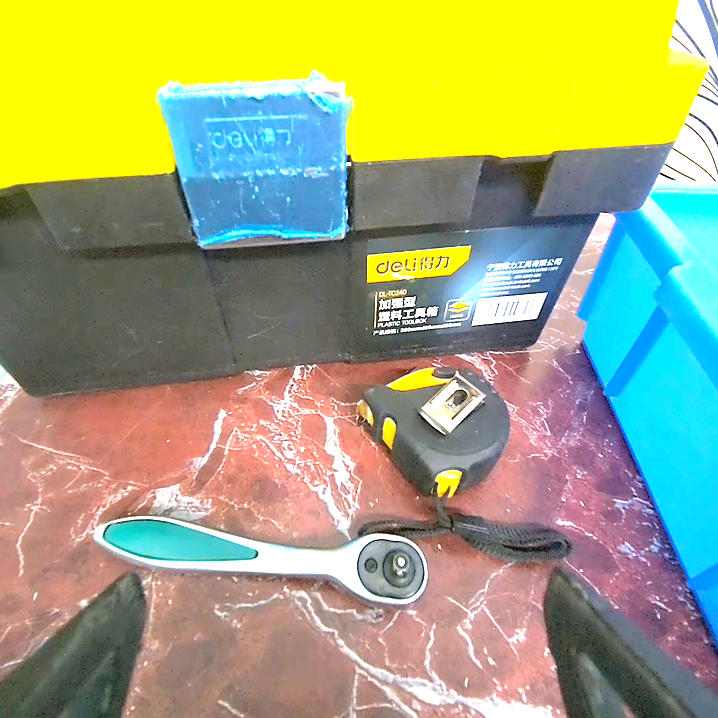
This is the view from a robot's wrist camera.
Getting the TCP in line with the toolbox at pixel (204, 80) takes 0.047 meters to the left and 0.106 meters up.
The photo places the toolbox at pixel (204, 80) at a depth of 0.142 meters.
